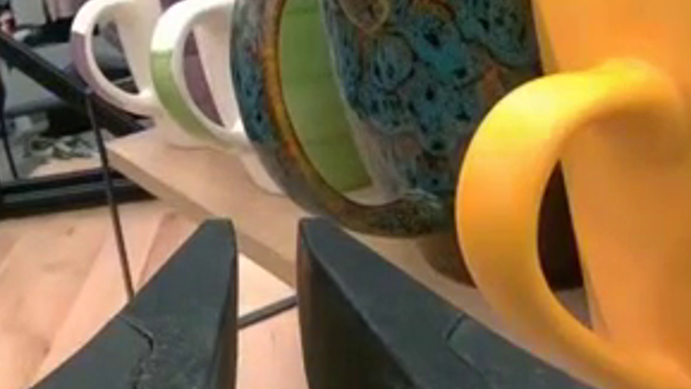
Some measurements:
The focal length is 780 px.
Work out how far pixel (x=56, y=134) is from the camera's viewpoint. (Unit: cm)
Close to 91.1 centimeters.
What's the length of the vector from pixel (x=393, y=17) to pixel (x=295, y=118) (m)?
About 0.043 meters apart.
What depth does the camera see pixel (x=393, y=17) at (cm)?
That's 17.5 centimeters.
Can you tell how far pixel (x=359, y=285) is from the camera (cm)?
Roughly 8.7 centimeters.
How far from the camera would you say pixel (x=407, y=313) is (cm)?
Depth: 8.0 centimeters.
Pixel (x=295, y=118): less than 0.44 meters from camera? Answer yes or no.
yes
